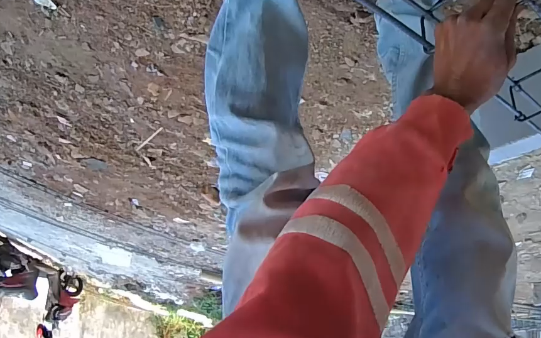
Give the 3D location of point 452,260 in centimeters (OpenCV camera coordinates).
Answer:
(17.8, 9.5, 35.0)

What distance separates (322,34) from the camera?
76.8 cm

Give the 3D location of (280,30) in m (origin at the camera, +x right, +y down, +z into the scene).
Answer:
(0.008, -0.187, 0.503)

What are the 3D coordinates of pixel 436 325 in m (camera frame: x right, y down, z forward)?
(0.164, 0.167, 0.353)

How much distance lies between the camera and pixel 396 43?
541mm

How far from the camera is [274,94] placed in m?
0.46

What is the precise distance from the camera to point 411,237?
0.28 m

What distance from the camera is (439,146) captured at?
12.47 inches

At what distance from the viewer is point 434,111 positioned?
1.090 feet

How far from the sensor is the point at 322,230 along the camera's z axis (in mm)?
250

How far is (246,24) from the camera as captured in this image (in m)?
0.50

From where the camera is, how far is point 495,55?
1.027ft
